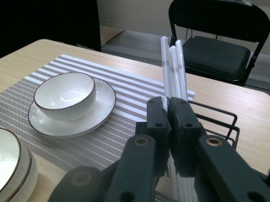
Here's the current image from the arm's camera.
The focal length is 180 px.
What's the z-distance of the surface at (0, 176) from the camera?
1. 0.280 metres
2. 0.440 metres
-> 1
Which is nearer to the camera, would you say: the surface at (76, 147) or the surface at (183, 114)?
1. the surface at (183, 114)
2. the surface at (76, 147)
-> 1
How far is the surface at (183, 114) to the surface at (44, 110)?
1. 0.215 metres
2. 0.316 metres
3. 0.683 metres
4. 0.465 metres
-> 2
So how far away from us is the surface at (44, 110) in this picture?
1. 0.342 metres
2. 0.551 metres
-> 1
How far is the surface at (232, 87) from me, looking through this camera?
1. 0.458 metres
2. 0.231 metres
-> 1
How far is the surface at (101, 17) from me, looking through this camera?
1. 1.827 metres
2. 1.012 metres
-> 1
